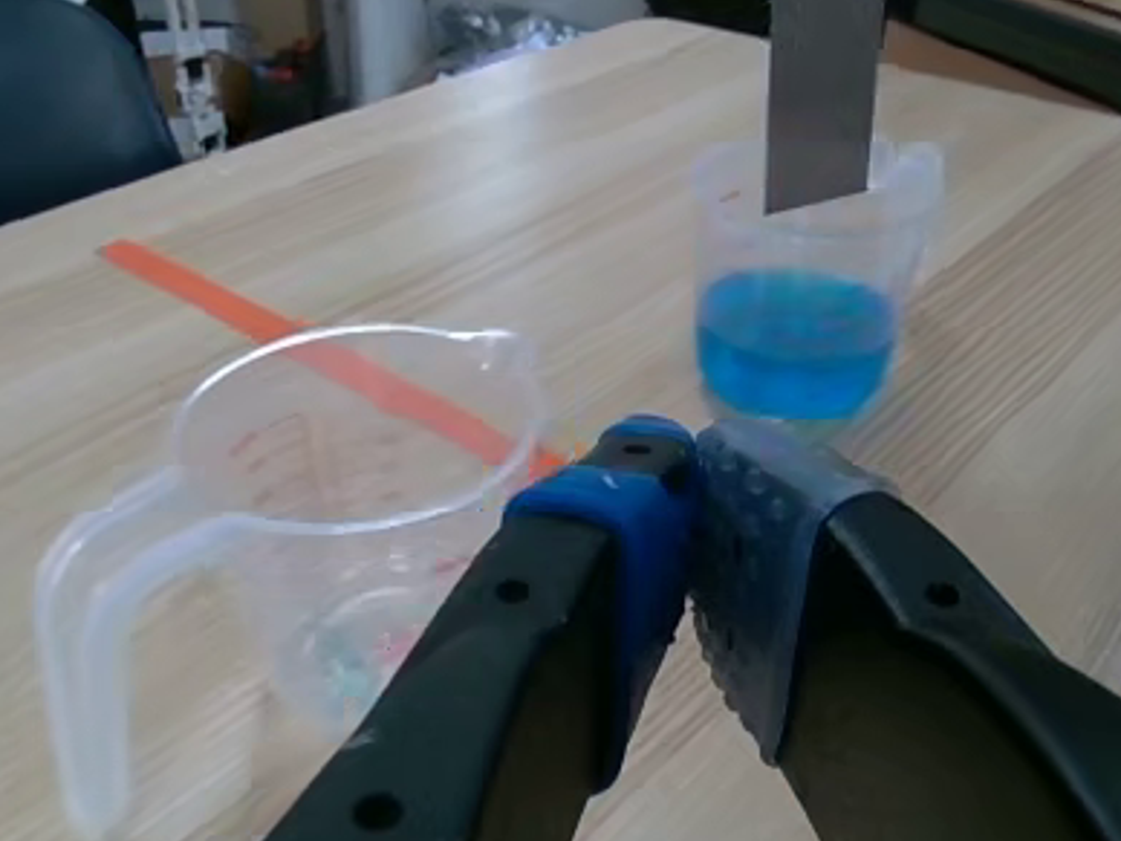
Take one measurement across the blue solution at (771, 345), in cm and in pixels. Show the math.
Actual span ~ 7.4 cm
Edge pixels: (697, 345), (894, 345)
Apparent span = 894 - 697 = 197 px
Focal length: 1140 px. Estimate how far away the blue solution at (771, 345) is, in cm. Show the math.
Distance = focal length * actual span / apparent span = 1140 * 7.4 / 197 = 42.8 cm
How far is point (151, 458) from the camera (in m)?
0.419
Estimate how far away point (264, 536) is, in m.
0.250
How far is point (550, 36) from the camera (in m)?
2.546
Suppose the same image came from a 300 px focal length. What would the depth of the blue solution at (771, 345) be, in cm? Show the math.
Distance = focal length * actual span / apparent span = 300 * 7.4 / 197 = 11.3 cm
